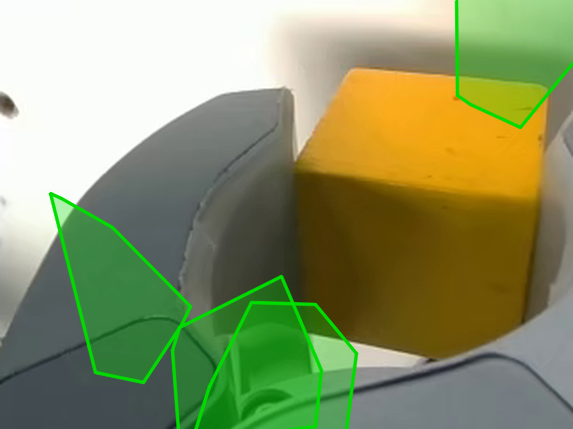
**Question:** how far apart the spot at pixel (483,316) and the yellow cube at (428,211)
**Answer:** roughly 21 millimetres

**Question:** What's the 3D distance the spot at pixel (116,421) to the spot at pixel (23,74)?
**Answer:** roughly 185 millimetres

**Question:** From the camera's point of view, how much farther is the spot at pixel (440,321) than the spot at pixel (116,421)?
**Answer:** roughly 50 millimetres

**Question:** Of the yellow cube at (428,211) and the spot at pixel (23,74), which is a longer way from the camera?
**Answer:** the spot at pixel (23,74)

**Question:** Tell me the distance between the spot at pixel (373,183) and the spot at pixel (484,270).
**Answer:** roughly 22 millimetres

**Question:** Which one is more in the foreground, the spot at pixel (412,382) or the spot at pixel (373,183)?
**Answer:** the spot at pixel (412,382)

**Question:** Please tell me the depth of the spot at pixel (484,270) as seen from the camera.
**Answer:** roughly 109 millimetres

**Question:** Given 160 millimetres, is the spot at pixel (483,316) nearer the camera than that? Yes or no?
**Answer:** yes

